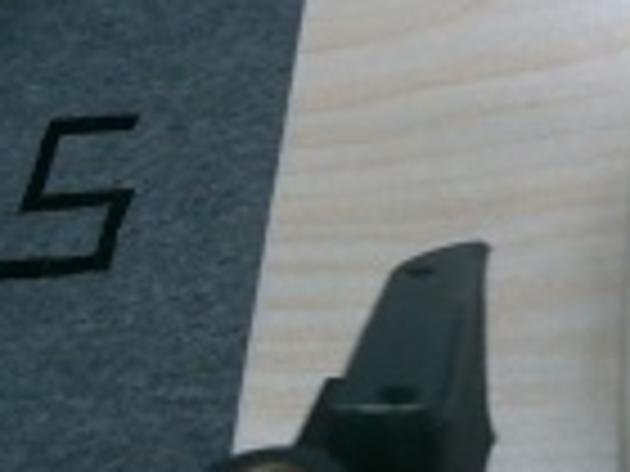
camera range to the surface at (x=191, y=303) (mm): 960
camera range to the surface at (x=56, y=164) (mm): 1106
camera range to the surface at (x=420, y=65) (mm): 182
camera range to the surface at (x=218, y=209) (mm): 1014
camera range to the surface at (x=600, y=240) (mm): 151
camera range to the surface at (x=623, y=33) (mm): 173
